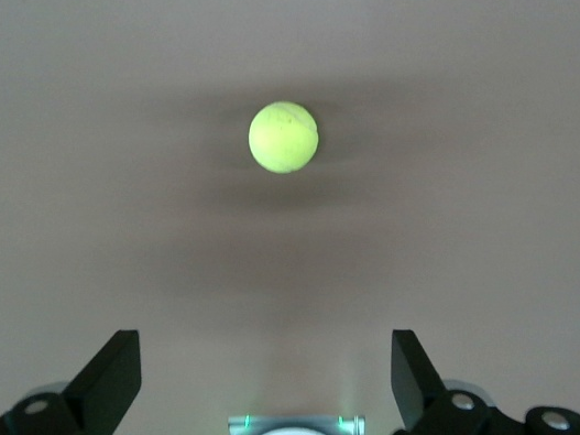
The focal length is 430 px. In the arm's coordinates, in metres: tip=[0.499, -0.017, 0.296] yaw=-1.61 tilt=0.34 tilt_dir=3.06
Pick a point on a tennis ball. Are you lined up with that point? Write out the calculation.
Tennis ball: pixel (284, 138)
Going straight down, the gripper lands at: (285, 135)
Offset right in the image ≈ -0.001 m
Offset up in the image ≈ -0.003 m
Image right, in the arm's axes = (cos(yaw), sin(yaw)) = (cos(-1.61), sin(-1.61)) = (-0.039, -0.999)
Image up, in the arm's axes = (-sin(yaw), cos(yaw)) = (0.999, -0.039)
Move = offset right × image right + offset up × image up = -0.001 × (-0.039, -0.999) + (-0.003) × (0.999, -0.039) = (-0.003, 0.001) m
Goal = tip + move = (0.499, -0.017) + (-0.003, 0.001) = (0.496, -0.016) m
Distance to move = √((-0.003)² + 0.001²) = 0.003 m
Lined up (within 0.02 m)? 0.003 < 0.02, so yes
